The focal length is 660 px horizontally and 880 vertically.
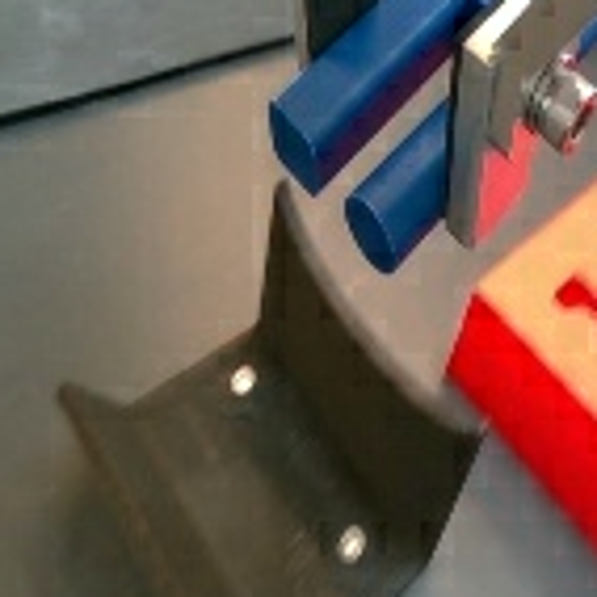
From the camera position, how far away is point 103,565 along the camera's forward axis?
0.27 meters

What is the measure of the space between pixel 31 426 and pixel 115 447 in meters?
0.06

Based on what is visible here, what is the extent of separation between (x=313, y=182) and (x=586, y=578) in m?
0.23

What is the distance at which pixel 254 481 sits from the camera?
28.5 centimetres

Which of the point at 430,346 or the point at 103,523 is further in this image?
the point at 430,346

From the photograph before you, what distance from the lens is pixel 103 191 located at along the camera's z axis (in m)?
0.38

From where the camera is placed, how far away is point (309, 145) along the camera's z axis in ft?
0.44

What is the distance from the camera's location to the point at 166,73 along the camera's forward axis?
0.44m

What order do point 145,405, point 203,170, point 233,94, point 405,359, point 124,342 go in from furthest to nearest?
point 233,94 → point 203,170 → point 405,359 → point 124,342 → point 145,405

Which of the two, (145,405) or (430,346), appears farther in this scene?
(430,346)

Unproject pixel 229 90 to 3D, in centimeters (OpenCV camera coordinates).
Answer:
(-4.6, -10.6, 44.8)

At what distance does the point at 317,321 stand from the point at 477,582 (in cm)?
11.0

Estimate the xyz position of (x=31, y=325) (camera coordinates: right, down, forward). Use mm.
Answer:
(-122, 9, 319)

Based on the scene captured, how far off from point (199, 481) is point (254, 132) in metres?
0.20

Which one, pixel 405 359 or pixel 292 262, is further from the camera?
pixel 405 359

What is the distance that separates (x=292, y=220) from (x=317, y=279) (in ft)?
0.07

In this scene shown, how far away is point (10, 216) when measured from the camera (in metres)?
0.35

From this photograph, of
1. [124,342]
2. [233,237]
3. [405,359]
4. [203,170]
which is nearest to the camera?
[124,342]

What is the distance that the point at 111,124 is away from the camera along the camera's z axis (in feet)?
1.33

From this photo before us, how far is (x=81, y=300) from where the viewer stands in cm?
33.2

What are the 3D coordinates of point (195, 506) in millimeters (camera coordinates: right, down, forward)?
(-41, 63, 276)

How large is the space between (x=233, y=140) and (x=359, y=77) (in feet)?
0.94

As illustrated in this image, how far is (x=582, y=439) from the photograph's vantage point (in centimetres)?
28.6
